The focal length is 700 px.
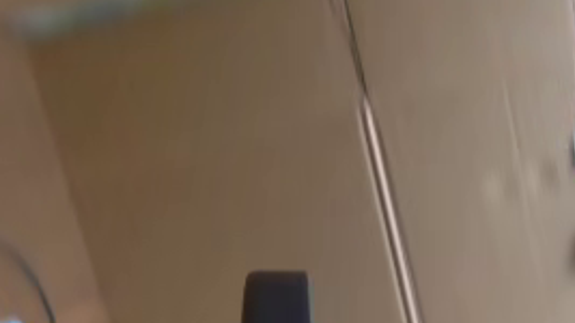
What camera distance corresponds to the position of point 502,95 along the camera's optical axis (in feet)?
3.092

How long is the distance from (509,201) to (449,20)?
25.9cm

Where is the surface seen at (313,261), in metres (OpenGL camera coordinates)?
(0.037, -0.142, -0.988)

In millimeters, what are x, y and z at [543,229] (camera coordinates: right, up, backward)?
(354, -94, -965)

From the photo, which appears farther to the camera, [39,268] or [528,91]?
[528,91]

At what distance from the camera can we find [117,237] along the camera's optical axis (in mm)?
996

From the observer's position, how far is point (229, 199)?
0.981m

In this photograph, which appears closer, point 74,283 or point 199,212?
point 74,283

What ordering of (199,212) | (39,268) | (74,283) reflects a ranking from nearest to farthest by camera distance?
(39,268), (74,283), (199,212)

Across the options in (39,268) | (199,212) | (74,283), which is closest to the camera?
(39,268)

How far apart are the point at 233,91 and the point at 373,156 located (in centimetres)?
21.0

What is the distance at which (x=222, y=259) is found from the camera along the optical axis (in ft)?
3.261

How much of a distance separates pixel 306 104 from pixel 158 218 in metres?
0.264

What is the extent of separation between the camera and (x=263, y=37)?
37.29 inches

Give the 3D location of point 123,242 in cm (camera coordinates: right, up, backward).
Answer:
(-23.4, -11.6, -99.7)

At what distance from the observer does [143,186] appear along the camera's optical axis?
3.229 ft

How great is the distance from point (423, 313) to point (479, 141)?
0.256 meters

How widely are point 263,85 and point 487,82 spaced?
299mm

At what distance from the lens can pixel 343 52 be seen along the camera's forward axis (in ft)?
3.099

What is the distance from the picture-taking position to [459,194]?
964mm

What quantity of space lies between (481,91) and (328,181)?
0.238 meters

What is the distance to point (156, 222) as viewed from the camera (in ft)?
3.250

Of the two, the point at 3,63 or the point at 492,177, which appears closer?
the point at 3,63
